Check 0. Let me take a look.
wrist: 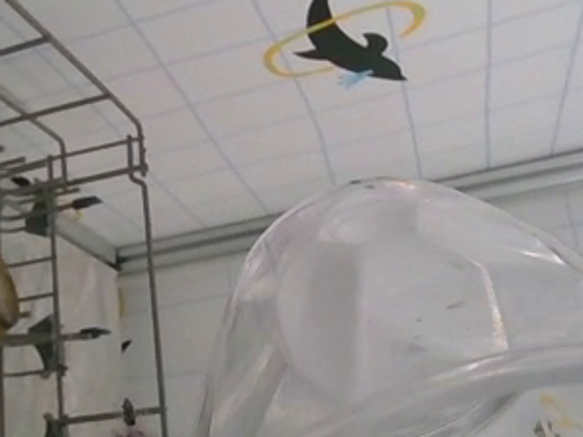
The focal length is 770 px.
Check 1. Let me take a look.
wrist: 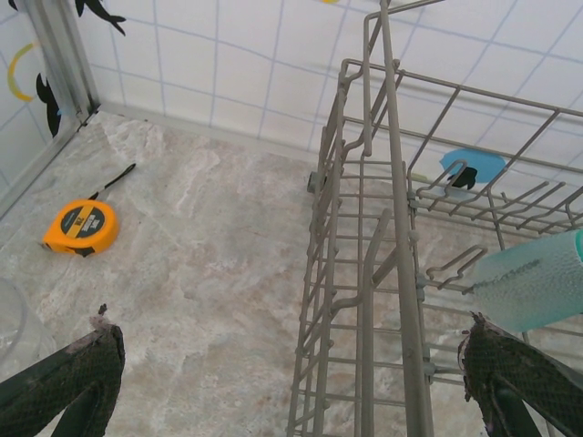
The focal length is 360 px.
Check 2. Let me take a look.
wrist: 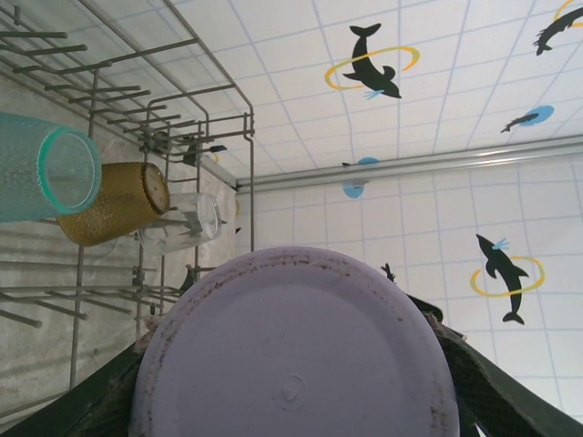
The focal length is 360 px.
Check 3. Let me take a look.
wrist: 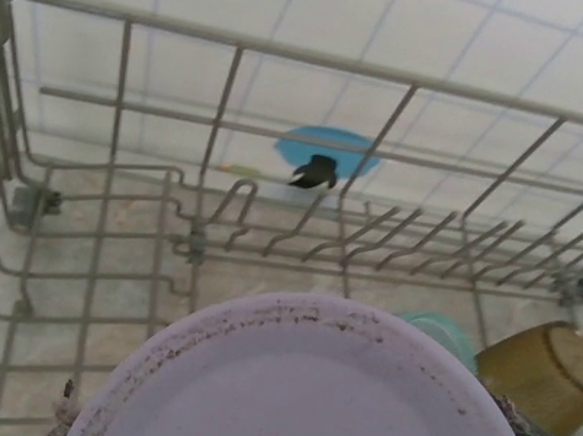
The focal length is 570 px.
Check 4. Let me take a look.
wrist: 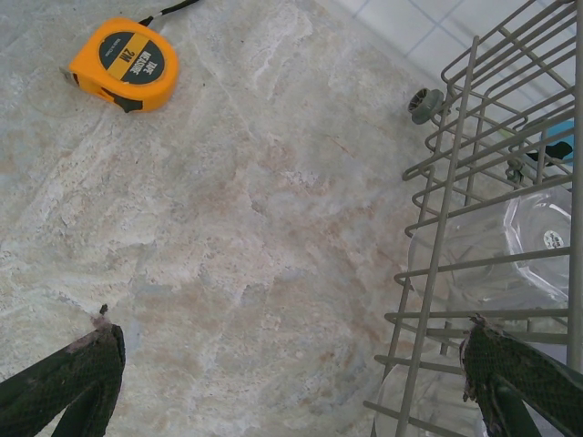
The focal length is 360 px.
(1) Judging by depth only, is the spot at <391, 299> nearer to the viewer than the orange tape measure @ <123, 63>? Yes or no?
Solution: no
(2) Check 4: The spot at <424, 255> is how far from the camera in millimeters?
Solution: around 300 millimeters
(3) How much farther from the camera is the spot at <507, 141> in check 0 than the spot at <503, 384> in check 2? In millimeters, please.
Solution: 792 millimeters
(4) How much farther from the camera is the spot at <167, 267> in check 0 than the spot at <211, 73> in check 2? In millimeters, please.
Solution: 490 millimeters
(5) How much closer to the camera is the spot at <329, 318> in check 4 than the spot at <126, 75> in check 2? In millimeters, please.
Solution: 198 millimeters
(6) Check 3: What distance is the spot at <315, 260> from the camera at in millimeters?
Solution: around 441 millimeters
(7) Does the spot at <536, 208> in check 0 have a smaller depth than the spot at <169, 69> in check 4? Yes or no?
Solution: no
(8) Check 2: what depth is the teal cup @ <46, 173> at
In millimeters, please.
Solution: around 200 millimeters
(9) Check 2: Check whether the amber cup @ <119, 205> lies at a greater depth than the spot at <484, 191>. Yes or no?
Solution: no
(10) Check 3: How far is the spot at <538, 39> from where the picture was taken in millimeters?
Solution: around 390 millimeters
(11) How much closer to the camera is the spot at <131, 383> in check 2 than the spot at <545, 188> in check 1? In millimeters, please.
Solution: 434 millimeters
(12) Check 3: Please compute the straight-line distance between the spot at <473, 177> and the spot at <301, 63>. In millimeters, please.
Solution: around 194 millimeters
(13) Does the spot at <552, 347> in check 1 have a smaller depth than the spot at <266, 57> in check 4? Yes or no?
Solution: no
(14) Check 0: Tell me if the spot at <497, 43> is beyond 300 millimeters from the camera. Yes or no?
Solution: yes
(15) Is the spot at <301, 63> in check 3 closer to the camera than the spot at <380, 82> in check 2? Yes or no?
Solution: yes
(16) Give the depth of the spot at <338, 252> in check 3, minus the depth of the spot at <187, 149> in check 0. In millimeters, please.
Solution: -298 millimeters
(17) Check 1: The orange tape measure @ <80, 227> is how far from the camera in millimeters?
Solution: around 357 millimeters
